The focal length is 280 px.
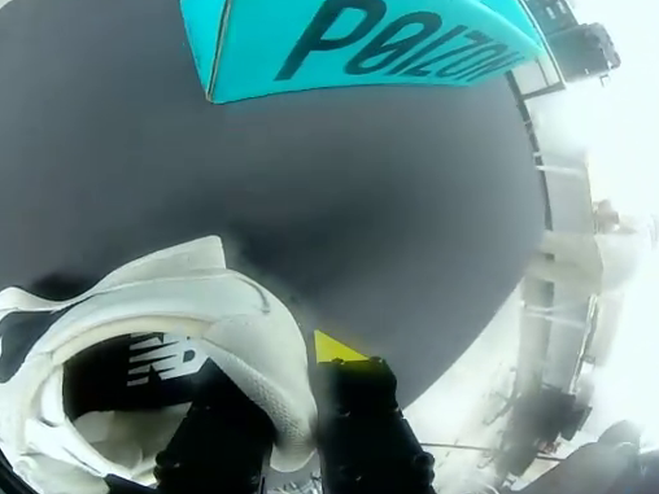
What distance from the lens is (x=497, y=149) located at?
15.17 inches

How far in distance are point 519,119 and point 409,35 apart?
48.3 centimetres

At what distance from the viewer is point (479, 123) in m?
0.36

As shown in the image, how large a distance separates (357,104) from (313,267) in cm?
16.7

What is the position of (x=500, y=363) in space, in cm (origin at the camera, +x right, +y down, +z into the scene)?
(161.5, 109.6, 203.1)

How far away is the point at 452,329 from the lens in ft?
1.11

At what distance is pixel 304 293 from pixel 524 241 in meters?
0.47

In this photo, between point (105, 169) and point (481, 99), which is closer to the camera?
point (105, 169)

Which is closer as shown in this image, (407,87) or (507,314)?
(407,87)

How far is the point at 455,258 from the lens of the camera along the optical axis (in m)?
0.33

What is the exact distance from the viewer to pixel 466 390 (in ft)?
5.84

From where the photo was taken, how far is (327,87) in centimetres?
23.1

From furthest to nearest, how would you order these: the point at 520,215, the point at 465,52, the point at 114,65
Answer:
the point at 520,215 → the point at 465,52 → the point at 114,65

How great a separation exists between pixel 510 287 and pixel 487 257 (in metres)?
0.12

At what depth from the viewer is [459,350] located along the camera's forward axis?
1.165 ft

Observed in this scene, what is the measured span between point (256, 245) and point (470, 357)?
2052 millimetres

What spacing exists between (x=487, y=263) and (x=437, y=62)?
0.29 metres

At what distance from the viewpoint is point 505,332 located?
1.99m

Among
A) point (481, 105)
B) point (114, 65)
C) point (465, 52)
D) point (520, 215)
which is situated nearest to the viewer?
point (114, 65)

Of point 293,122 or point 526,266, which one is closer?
point 293,122

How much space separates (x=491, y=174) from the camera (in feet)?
1.22

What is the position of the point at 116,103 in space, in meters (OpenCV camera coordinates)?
(-0.166, -0.113, 0.145)

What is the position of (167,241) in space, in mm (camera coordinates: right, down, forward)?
(-118, -3, 177)
